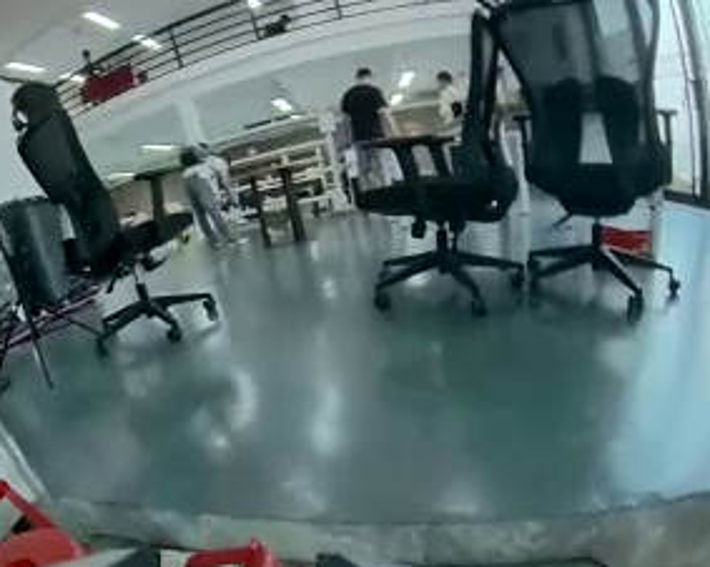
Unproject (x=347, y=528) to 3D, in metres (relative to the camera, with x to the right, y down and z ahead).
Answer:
(0.007, 0.406, 0.562)

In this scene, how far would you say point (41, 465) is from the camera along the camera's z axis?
70.3 cm

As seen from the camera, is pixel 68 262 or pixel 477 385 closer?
pixel 477 385

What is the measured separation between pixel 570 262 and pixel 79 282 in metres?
3.38

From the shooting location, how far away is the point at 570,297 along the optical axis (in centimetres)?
146.1

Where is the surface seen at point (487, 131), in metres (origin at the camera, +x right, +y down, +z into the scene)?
(0.481, -0.538, 1.386)

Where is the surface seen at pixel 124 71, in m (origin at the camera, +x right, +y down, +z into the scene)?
(-3.483, -3.722, 5.293)

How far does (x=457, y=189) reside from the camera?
1.39 meters

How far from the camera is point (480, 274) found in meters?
1.83

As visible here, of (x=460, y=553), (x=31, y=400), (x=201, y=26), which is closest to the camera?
(x=460, y=553)

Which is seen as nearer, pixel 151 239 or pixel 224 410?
pixel 224 410

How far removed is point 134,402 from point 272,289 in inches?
44.99

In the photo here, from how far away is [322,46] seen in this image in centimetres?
523.1

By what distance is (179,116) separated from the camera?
5.49 m

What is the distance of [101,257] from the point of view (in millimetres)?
1323

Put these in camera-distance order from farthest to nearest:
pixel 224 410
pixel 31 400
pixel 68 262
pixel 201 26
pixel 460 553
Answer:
1. pixel 201 26
2. pixel 68 262
3. pixel 31 400
4. pixel 224 410
5. pixel 460 553

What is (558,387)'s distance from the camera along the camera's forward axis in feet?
2.98

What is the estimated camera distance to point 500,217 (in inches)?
56.76

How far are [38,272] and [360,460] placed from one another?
9.440 ft

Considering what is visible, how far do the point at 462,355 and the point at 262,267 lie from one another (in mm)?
1933

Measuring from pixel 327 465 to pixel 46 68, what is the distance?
9034 millimetres

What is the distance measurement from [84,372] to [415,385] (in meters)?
1.33
